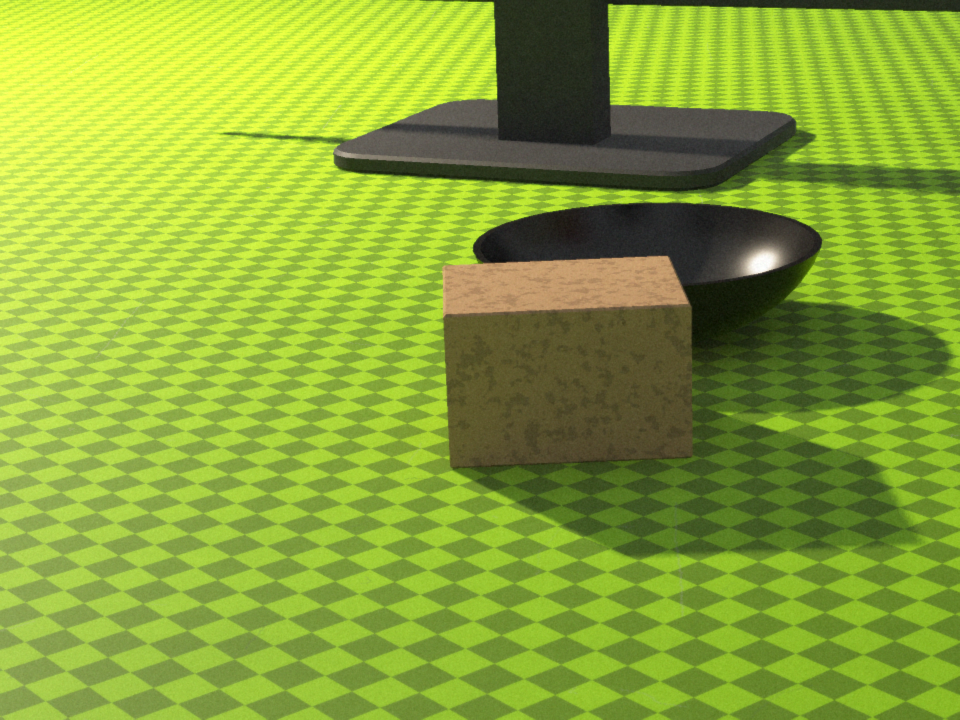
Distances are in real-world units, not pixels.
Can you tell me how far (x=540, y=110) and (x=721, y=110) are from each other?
0.420ft

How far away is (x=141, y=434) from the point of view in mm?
683

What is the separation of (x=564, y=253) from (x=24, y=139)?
0.50 meters

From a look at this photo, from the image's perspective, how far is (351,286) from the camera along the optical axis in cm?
85.6

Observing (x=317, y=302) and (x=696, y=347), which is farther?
(x=317, y=302)

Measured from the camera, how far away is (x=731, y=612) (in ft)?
1.74

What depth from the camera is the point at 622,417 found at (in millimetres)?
635

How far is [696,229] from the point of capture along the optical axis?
32.57 inches

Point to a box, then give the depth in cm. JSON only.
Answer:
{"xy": [567, 362], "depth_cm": 63.0}

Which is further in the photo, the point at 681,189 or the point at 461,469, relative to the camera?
the point at 681,189

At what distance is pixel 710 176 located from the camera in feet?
3.30

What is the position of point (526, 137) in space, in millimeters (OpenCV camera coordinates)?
(25, -119, 1088)

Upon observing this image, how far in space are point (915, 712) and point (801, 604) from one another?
0.07 metres

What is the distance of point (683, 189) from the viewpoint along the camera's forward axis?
1.00 m

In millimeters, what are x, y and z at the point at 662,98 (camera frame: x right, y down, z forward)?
(112, -161, 1253)

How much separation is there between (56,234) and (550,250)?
0.27m

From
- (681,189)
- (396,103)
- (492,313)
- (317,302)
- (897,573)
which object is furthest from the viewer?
(396,103)

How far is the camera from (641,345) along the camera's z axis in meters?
0.63
